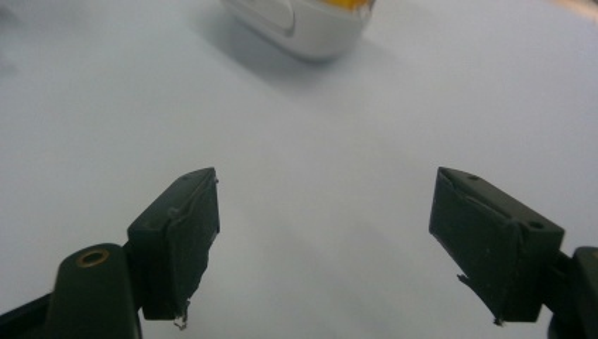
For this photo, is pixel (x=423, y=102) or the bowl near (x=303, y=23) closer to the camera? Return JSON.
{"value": "bowl near (x=303, y=23)"}

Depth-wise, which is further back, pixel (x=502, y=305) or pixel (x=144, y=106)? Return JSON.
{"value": "pixel (x=144, y=106)"}

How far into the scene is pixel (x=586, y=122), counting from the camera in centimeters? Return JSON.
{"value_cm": 22.5}

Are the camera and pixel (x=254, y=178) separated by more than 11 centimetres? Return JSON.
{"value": true}

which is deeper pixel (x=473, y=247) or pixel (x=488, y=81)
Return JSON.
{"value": "pixel (x=488, y=81)"}

